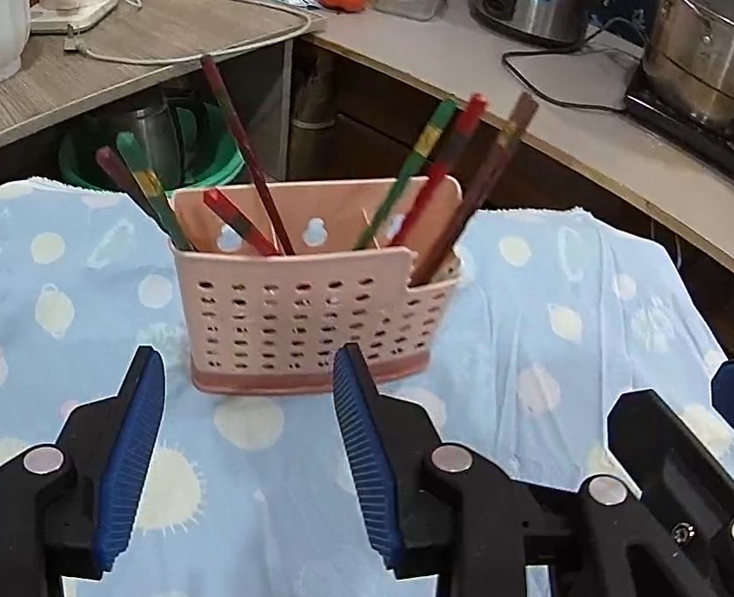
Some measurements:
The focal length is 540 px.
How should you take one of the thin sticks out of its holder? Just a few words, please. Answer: Grip its upper end, lift straight up.
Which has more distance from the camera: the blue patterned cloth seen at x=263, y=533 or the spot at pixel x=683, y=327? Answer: The spot at pixel x=683, y=327
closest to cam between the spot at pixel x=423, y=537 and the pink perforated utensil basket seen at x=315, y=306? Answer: The spot at pixel x=423, y=537
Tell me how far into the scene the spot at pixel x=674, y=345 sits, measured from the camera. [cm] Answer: 46.0 cm
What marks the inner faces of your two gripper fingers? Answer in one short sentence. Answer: The blue inner pads have fine parallel ridges.
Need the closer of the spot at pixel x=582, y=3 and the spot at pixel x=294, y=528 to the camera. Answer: The spot at pixel x=294, y=528
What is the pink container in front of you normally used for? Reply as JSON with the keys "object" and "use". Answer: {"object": "pink container", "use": "holding and draining utensils such as chopsticks"}
